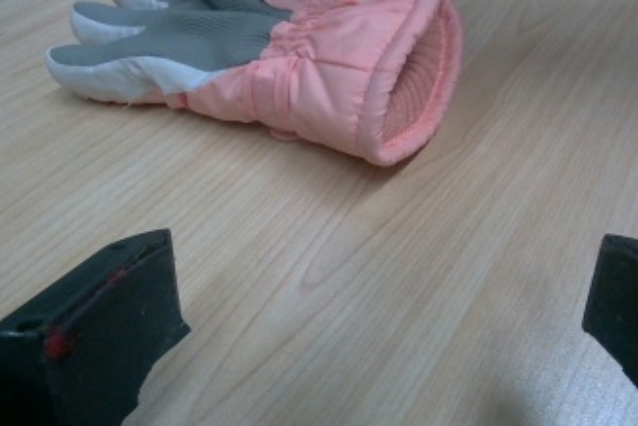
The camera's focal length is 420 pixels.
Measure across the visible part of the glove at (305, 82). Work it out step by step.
Actual size ~ 18.7 cm
Edges: (59, 82), (454, 82)
Size in pixels = 454 - 59 = 395 px
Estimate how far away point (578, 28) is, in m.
0.23
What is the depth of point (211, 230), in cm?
15.5
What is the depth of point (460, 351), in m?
0.12
